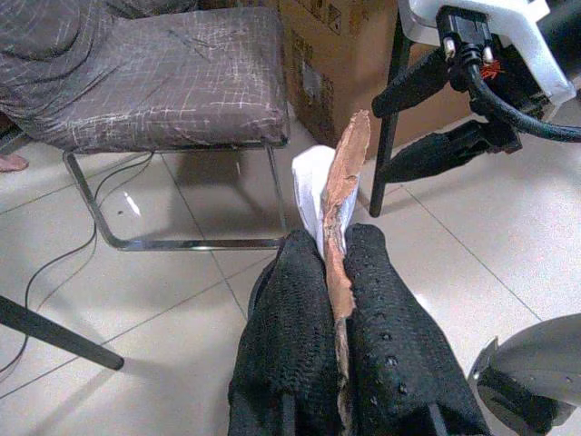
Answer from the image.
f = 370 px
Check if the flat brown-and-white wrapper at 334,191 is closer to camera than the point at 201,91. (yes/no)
yes
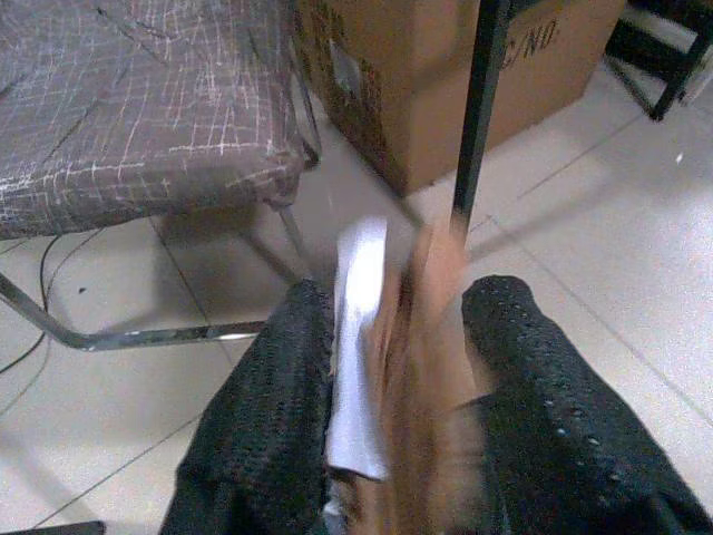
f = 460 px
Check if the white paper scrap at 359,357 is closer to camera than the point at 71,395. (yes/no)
yes
